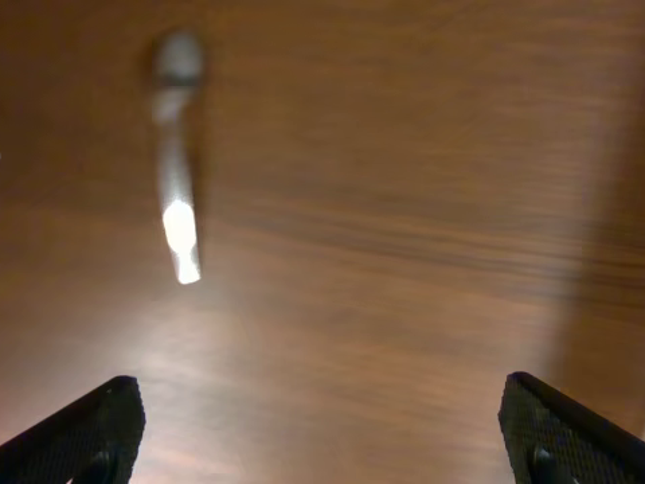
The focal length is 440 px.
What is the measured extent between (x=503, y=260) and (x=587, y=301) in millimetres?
48

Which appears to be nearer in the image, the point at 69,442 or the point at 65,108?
the point at 69,442

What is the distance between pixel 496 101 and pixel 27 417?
1.312 ft

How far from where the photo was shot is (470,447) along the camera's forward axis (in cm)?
26.2

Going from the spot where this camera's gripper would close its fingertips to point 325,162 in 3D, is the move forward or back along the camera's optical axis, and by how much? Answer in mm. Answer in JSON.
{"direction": "forward", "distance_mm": 132}

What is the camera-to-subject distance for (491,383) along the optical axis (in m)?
0.25

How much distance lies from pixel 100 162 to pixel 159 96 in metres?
0.06

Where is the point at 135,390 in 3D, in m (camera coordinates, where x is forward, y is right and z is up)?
(0.095, -0.041, -0.032)

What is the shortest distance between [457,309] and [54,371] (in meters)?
0.29

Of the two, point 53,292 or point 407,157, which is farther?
point 53,292

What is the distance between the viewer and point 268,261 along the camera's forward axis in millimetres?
251

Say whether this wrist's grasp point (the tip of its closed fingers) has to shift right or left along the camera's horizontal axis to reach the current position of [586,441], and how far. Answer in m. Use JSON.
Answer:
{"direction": "right", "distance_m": 0.041}

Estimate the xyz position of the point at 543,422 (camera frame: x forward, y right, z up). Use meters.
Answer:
(0.078, 0.040, -0.033)

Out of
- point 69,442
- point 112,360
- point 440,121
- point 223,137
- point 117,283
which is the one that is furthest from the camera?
point 112,360

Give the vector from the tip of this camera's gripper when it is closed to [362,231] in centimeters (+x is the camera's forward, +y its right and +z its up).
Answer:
(13.9, 2.2, 3.9)

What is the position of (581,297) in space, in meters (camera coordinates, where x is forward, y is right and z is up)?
(0.221, 0.132, -0.029)

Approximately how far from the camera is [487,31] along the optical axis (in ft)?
0.64

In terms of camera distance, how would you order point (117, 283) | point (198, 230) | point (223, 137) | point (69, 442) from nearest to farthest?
1. point (69, 442)
2. point (223, 137)
3. point (198, 230)
4. point (117, 283)

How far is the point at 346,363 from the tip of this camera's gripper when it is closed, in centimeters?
17.2

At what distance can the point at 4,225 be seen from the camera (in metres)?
0.29

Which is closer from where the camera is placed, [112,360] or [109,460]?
[109,460]

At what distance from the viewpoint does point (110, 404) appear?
3.26 inches

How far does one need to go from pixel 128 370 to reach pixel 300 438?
128 millimetres

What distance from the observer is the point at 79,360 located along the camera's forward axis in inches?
12.18

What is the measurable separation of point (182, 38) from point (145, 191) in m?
0.09

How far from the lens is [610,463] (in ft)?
0.20

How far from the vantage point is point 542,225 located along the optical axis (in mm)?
214
